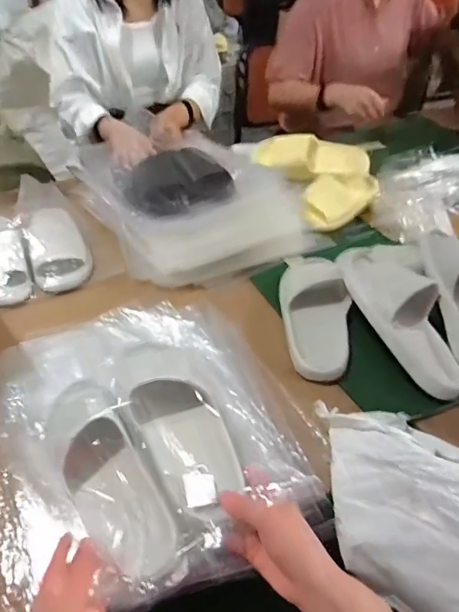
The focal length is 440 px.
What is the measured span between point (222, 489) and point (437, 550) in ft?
0.73

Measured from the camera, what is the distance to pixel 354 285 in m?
0.72

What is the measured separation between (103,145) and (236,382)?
82.6 centimetres

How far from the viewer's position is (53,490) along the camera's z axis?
48.9cm

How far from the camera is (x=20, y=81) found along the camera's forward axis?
7.679 ft

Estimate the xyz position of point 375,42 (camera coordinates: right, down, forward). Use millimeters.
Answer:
(429, -795, 1483)

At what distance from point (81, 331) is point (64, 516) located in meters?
0.31

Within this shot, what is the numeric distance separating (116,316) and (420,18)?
1.68 m

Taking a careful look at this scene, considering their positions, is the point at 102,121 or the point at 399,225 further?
the point at 102,121

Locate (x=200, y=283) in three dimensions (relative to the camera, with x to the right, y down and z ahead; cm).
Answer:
(-5.9, -4.0, 83.0)

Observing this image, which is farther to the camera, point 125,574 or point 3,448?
point 3,448

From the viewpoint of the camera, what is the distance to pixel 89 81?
121.0 centimetres

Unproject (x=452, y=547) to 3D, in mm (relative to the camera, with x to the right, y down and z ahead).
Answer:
(217, 241, 449)

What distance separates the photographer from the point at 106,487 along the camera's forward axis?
45.4cm

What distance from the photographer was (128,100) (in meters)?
1.26

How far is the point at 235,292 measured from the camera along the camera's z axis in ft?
2.73

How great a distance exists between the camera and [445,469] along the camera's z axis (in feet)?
1.52

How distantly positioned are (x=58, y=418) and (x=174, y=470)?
184 millimetres

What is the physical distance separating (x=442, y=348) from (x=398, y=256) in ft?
0.63

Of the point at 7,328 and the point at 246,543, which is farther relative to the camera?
the point at 7,328

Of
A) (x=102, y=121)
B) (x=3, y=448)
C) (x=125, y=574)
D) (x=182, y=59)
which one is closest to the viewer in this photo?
(x=125, y=574)

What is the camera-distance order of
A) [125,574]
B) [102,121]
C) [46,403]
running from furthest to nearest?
[102,121], [46,403], [125,574]

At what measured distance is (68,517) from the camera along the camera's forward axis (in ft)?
1.53
